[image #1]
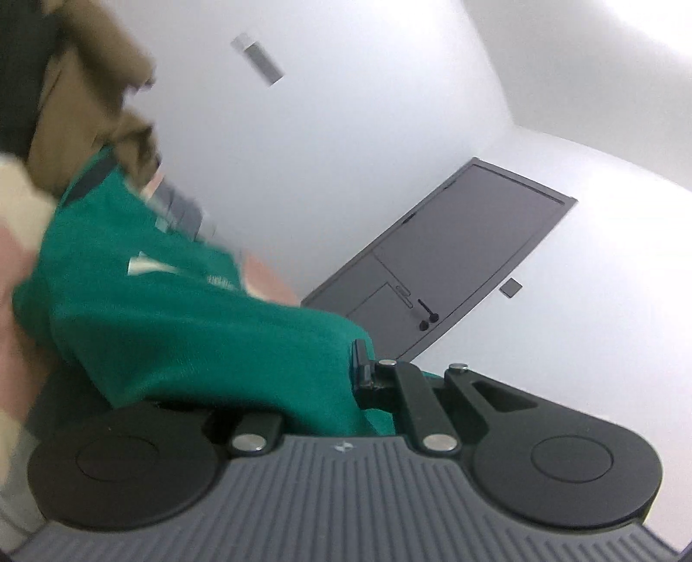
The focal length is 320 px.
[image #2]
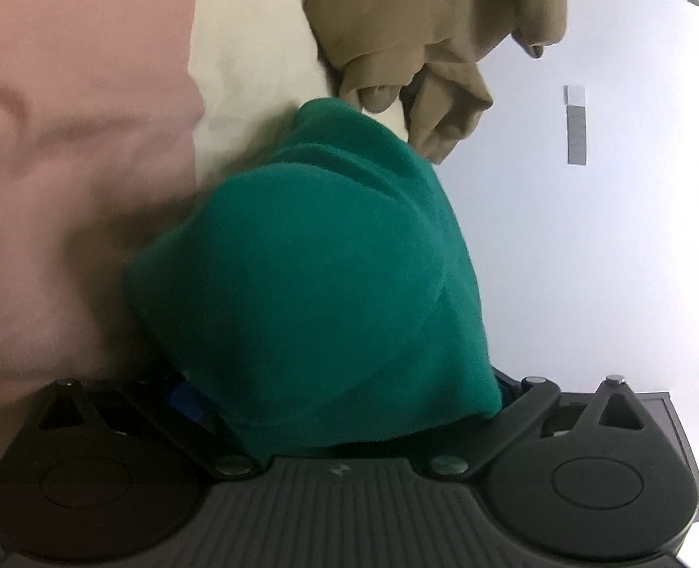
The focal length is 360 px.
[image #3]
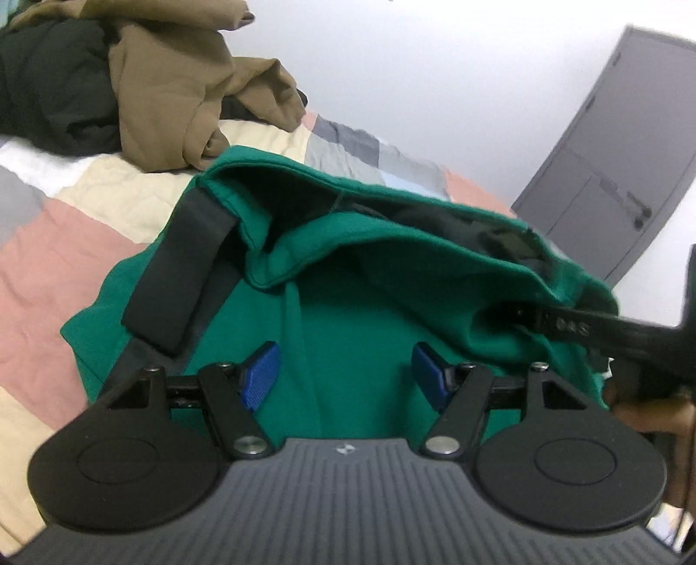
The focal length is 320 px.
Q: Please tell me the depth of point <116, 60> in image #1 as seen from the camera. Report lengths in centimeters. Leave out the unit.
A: 36
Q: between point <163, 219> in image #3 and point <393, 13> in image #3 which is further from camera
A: point <393, 13> in image #3
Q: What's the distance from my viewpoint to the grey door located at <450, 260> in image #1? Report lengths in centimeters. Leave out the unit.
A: 200
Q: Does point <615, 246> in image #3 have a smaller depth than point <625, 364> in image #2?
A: Yes.
